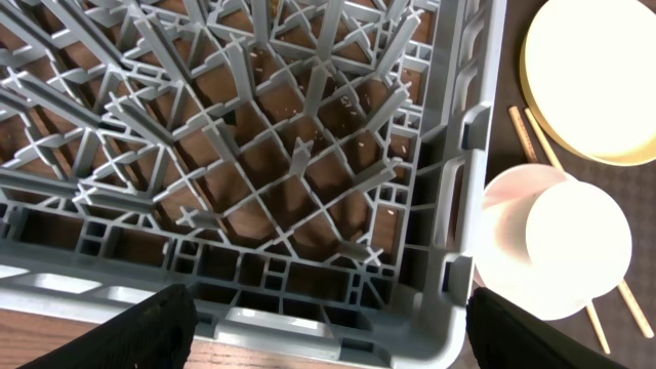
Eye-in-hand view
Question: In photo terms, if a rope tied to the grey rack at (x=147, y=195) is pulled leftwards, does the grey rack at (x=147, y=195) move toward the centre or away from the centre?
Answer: away from the centre

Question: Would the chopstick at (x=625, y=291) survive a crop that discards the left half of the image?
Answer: yes

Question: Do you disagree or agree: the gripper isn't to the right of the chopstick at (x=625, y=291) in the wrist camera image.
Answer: agree

